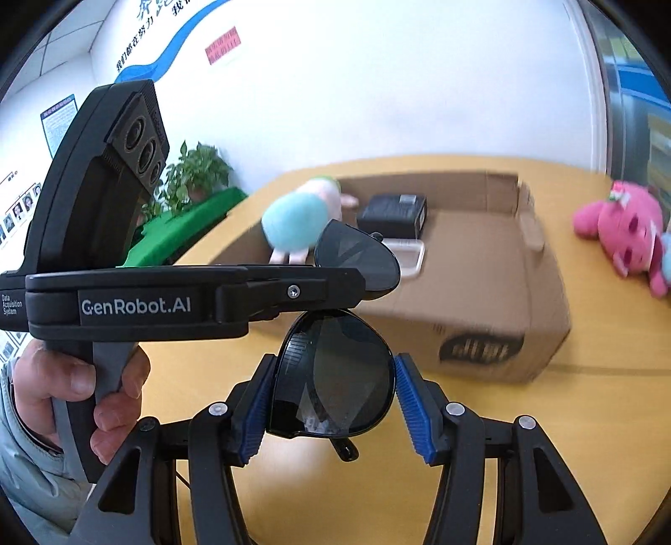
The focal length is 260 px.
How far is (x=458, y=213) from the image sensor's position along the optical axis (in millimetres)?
423

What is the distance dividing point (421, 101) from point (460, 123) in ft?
0.475

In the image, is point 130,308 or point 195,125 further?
point 195,125

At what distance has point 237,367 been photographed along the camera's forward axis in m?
0.298

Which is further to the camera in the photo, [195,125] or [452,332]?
[195,125]

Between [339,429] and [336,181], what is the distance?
0.451 meters

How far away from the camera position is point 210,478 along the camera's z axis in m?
0.045

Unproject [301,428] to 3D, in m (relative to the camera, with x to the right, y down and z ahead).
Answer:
(-0.014, 0.057, 0.094)

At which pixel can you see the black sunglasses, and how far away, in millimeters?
(336, 377), 106 millimeters

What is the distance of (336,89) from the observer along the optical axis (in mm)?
708

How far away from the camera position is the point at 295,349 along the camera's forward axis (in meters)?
0.104

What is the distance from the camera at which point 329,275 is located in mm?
101

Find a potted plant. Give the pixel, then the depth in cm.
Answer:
(193,176), 105.1 cm

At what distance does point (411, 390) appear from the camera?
3.53 inches

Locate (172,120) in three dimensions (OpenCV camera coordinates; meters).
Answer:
(-0.948, -0.983, 1.030)

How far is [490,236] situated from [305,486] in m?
0.405

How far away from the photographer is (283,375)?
101 millimetres

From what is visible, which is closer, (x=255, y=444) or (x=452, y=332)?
(x=255, y=444)

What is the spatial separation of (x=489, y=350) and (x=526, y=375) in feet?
0.191
